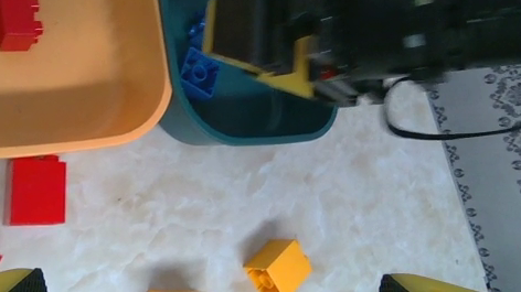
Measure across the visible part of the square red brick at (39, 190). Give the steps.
Physical size ~ 3.3 cm
Edges: (8, 190), (66, 190)
Apparent size = 66 - 8 = 58 px
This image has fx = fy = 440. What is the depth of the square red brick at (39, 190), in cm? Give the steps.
Depth = focal length * physical size / apparent size = 440 * 3.3 / 58 = 25.0 cm
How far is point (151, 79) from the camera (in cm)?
29.2
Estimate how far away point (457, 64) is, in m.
0.212
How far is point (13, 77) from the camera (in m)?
0.293
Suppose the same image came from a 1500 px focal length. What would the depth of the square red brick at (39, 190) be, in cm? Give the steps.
Depth = focal length * physical size / apparent size = 1500 * 3.3 / 58 = 85.3 cm
